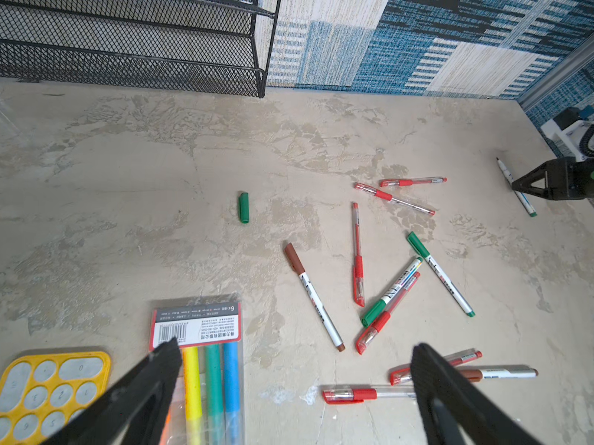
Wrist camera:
Next, the distance between point <511, 35> and point <500, 279>. In centimetres, please.
around 48.7 cm

Depth reading at point <500, 279> (centimetres)?
around 41.6 cm

Who is nearer to the camera, point <571, 40> or point <412, 259>?
point <412, 259>

Say which is nearer to the lens: point <271, 114> or point <511, 35>.
point <271, 114>

what is distance between point <271, 114> and point <98, 204>
In centimetres, please.
around 29.1 cm

Taking point <98, 204> as the reference, how far behind it is point <541, 236> in depth (centimetres)?
around 16.8 cm

